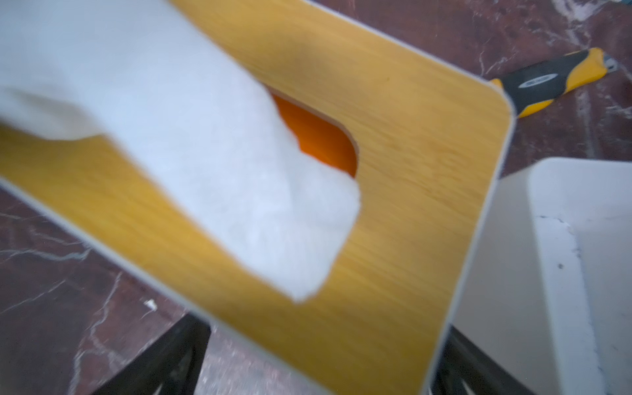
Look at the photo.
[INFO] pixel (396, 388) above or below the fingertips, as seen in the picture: Below
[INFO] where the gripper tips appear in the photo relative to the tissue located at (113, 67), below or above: Below
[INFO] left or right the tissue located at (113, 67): Left
